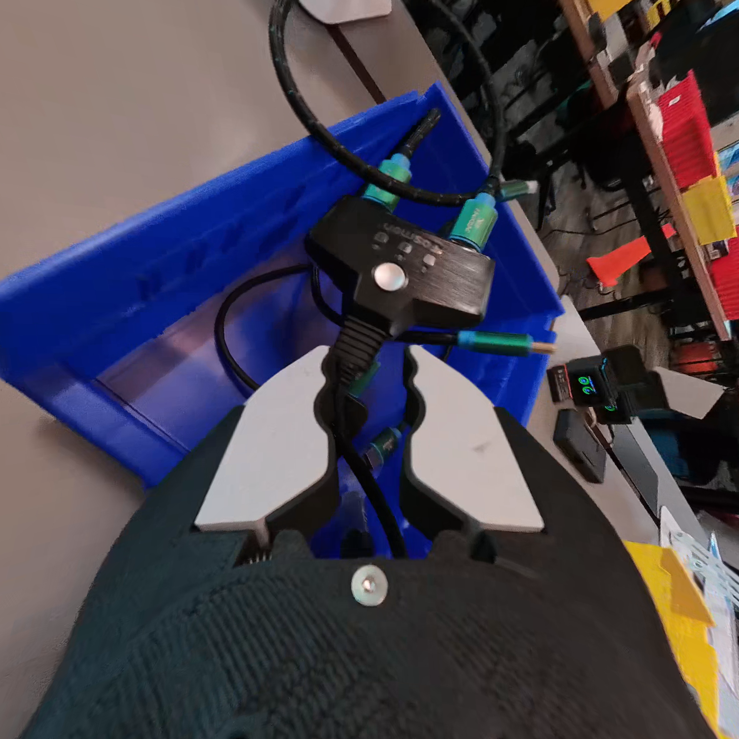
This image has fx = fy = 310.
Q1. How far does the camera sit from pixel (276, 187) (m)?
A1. 0.152

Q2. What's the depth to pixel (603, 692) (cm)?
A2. 4.0

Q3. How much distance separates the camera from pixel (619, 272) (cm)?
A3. 266.1

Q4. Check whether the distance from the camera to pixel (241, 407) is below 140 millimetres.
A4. Yep

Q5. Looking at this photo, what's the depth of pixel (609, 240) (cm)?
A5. 325.3

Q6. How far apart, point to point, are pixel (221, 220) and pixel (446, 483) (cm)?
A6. 14.0

